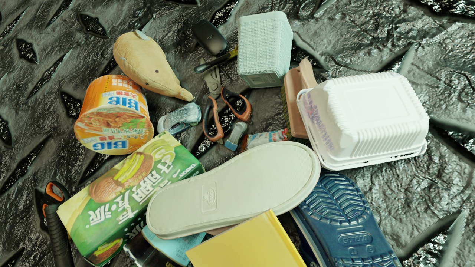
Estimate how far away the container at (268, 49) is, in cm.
63.2
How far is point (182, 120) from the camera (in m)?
0.685
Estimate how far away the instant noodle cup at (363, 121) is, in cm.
48.4
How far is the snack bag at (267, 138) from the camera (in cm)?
60.0
